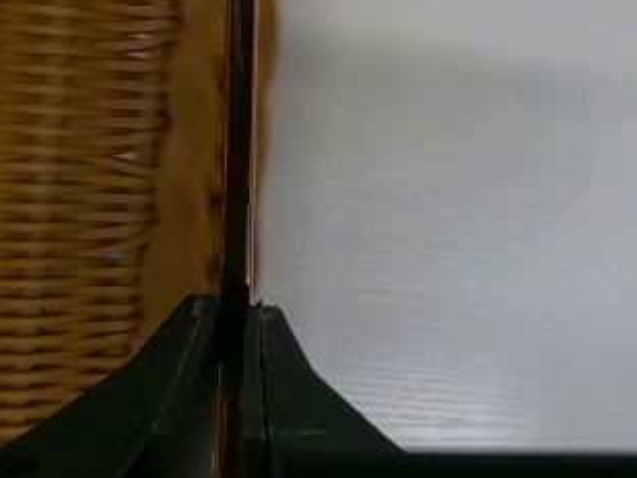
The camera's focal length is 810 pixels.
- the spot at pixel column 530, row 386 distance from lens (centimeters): 30.1
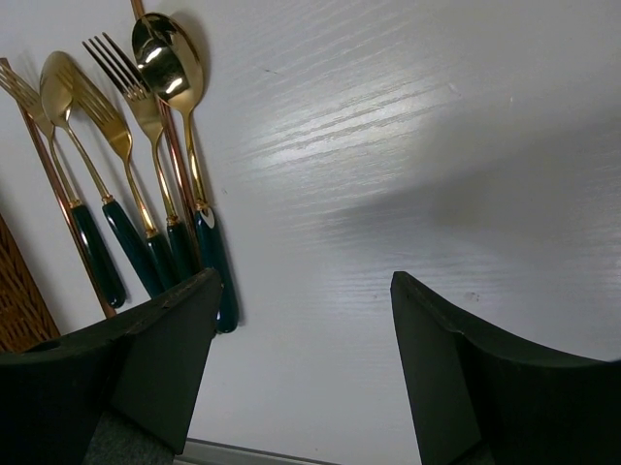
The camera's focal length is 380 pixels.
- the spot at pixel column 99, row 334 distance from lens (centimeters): 8.2
